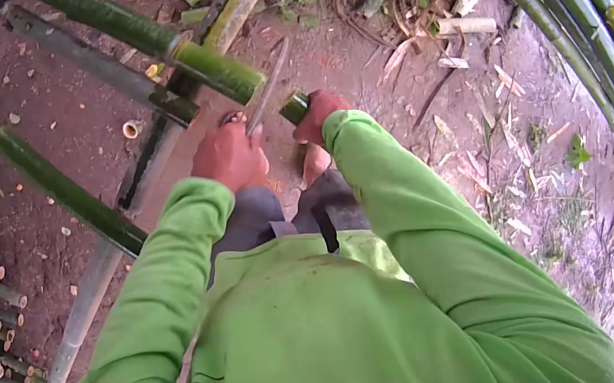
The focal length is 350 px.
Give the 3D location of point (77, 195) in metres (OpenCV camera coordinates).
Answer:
(-0.408, 0.015, 0.535)

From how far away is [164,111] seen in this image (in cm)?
49.4

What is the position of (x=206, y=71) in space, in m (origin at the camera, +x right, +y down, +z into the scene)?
(-0.146, -0.175, 0.479)

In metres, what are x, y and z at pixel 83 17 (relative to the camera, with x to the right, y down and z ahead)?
(-0.345, -0.269, 0.416)

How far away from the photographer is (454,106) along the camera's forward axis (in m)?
1.281

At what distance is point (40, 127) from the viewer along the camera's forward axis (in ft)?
3.367

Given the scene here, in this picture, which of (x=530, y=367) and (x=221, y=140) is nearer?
(x=530, y=367)

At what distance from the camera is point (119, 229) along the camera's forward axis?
1.860ft

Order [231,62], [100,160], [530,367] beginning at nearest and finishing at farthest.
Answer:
[530,367]
[231,62]
[100,160]

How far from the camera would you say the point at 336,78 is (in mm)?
1166

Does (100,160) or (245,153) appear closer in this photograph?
(245,153)

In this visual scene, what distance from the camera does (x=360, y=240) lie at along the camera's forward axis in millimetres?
556

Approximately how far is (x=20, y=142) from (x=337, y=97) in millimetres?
595

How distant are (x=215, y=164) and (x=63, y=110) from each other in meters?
1.009

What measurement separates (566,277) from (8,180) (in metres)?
3.007

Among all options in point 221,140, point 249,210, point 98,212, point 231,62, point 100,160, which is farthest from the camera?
point 100,160

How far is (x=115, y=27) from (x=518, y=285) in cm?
58.3

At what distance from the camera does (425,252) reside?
31.2 centimetres

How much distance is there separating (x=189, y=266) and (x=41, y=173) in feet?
1.312

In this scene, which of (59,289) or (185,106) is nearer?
(185,106)

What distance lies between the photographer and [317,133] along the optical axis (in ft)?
1.743

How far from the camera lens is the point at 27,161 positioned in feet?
1.603

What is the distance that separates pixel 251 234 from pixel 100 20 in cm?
44.6
